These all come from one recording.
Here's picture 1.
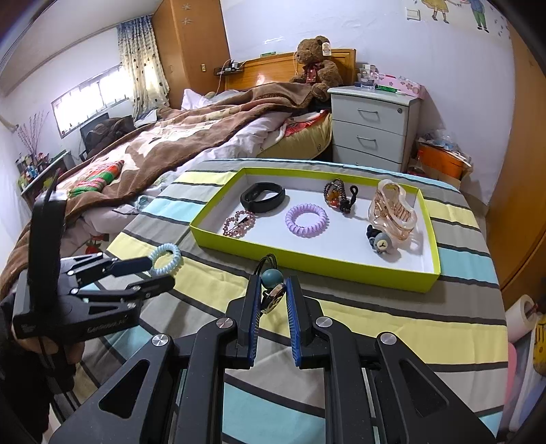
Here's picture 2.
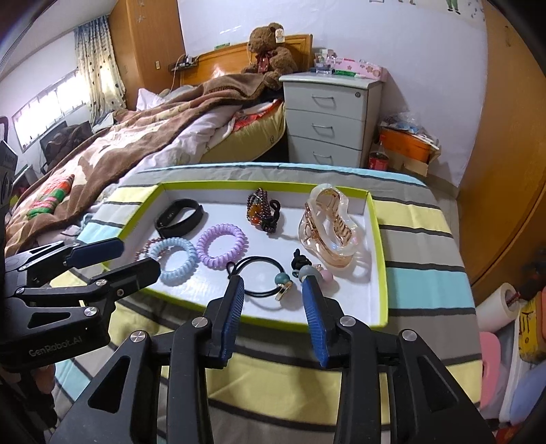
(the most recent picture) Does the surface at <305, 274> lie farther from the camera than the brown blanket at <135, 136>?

No.

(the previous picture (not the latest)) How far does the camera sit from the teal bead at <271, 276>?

11.9 cm or so.

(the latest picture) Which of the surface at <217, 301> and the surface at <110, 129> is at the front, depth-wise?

The surface at <217, 301> is nearer.

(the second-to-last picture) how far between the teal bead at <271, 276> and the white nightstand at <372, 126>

It comes to 97.1 cm.

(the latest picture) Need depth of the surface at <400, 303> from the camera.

15.6 cm or so.

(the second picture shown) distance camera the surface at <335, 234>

The depth is 18.1 cm.

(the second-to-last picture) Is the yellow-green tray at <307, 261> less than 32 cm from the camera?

Yes.

